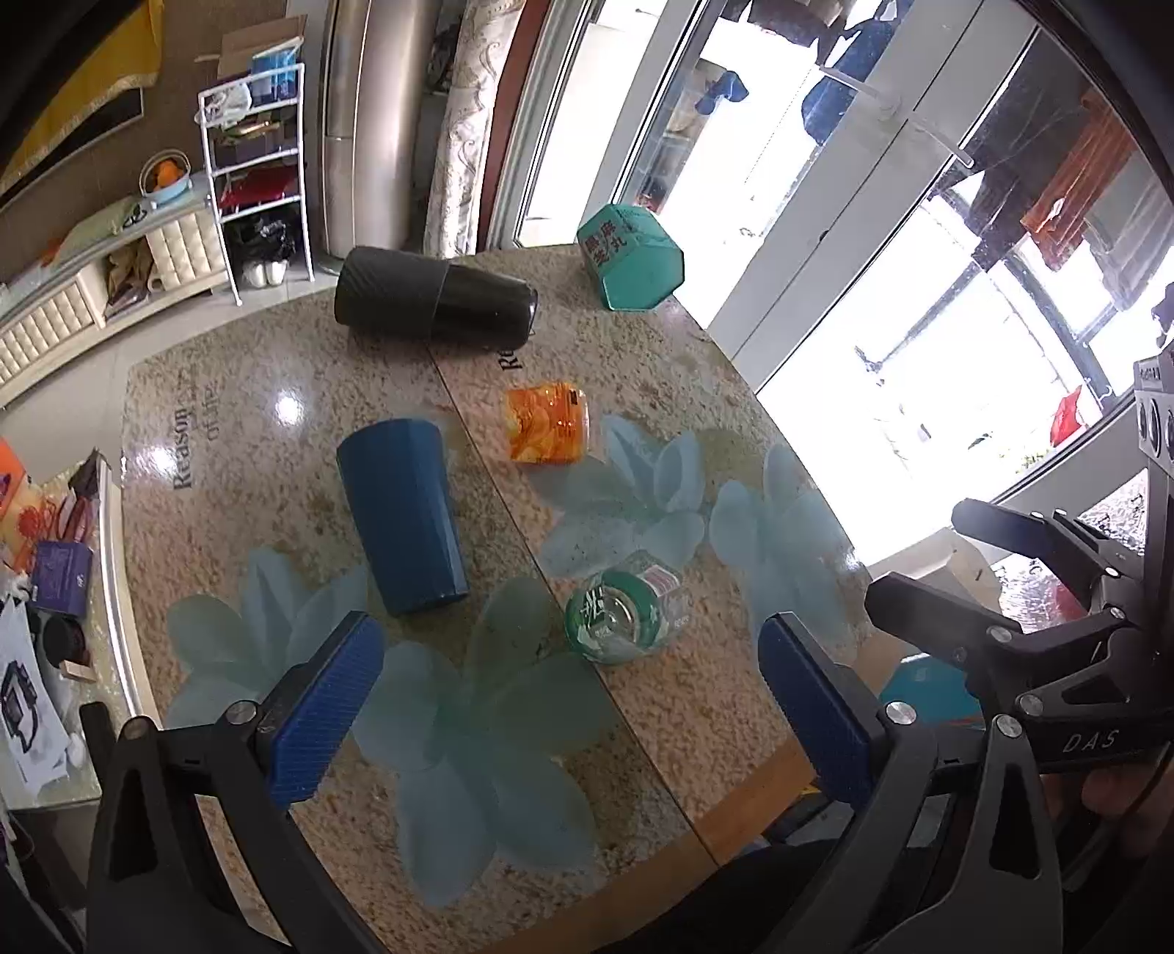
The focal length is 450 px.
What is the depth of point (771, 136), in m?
1.507
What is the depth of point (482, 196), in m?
1.409
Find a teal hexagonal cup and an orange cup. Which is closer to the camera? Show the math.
Teal hexagonal cup: pixel (629, 259), depth: about 42.5 cm
Orange cup: pixel (547, 424), depth: about 32.3 cm
Depths: 32.3 < 42.5
Closer: orange cup
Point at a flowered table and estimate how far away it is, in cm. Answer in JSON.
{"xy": [661, 734], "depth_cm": 29.7}
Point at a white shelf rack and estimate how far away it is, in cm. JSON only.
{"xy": [254, 177], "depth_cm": 101.1}
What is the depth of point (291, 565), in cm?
27.7
